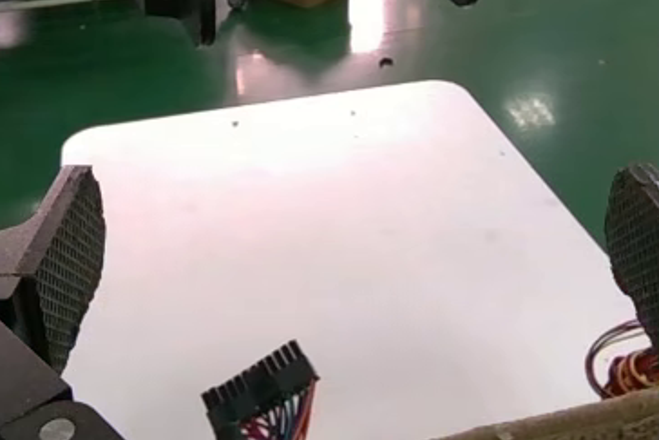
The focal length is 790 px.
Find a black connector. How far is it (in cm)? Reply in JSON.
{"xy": [281, 373], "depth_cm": 35.6}
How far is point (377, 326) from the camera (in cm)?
76.9
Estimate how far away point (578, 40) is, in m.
2.855
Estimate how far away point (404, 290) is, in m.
0.810
